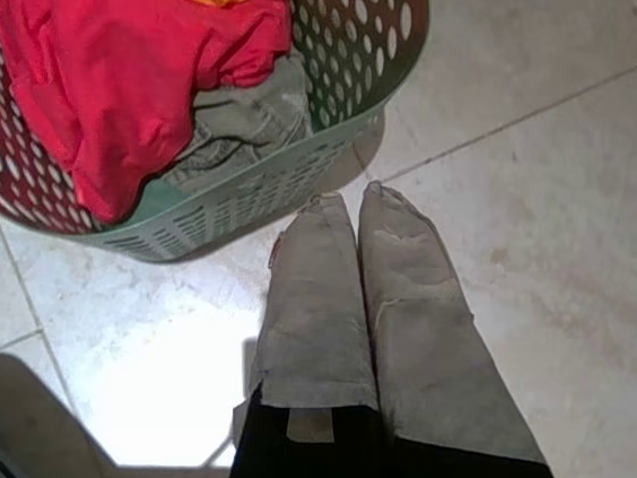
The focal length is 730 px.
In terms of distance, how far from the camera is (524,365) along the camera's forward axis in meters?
0.69

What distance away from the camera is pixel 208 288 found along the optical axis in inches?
26.18

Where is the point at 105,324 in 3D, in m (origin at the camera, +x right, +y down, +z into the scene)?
(-0.193, 0.077, 0.650)

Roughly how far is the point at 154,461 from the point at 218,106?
31.3cm

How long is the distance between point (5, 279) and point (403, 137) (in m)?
0.40

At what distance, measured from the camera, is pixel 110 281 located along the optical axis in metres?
0.66

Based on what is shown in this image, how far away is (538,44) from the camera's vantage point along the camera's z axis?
0.75 m

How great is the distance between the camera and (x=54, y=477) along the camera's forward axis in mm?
624

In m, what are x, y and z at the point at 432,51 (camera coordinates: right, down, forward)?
(0.113, -0.190, 0.742)

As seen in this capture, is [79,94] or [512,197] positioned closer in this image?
[79,94]

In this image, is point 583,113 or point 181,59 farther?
point 583,113

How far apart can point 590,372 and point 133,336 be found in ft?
1.40

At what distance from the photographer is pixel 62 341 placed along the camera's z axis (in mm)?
644

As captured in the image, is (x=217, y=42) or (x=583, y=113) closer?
(x=217, y=42)

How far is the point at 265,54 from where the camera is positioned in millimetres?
593

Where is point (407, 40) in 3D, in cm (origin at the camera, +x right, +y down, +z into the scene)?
(5.2, -11.9, 44.0)

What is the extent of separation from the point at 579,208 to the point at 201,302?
379mm

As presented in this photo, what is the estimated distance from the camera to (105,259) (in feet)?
2.18

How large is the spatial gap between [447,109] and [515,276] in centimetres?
17.8

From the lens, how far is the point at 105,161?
0.58m

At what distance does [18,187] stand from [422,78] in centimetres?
43.2
